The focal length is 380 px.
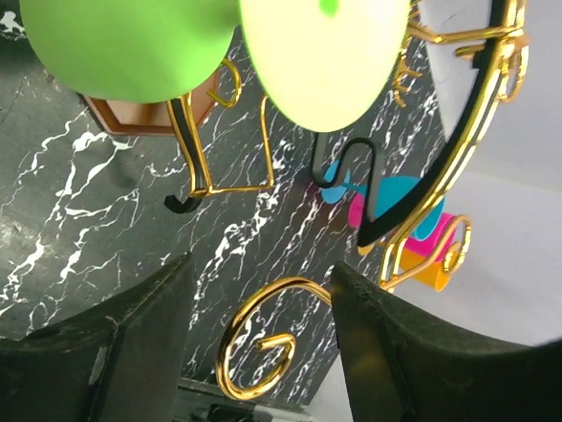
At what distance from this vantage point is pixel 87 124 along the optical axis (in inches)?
12.54

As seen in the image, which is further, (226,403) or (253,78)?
(226,403)

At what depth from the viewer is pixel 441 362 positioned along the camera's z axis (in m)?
0.055

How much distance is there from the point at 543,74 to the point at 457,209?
0.385 m

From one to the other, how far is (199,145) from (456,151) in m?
0.217

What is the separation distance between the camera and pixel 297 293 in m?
0.655

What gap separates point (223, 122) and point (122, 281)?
0.681 feet

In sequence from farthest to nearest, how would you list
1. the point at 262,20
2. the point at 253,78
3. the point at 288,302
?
1. the point at 288,302
2. the point at 253,78
3. the point at 262,20

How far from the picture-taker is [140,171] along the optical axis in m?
0.368

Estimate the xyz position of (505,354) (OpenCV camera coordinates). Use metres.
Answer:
(0.025, 0.016, 0.042)

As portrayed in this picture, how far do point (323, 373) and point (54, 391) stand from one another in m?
0.878

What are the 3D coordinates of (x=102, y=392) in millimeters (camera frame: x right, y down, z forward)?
(-33, 33, 66)

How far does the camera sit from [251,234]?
519mm

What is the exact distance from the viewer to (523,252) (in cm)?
85.1

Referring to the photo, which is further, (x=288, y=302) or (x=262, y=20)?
(x=288, y=302)

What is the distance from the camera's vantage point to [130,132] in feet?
1.104

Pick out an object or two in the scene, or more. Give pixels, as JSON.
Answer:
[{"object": "gold scroll", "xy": [274, 341]}, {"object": "glass", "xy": [325, 48]}]

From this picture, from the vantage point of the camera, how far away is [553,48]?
61.6cm
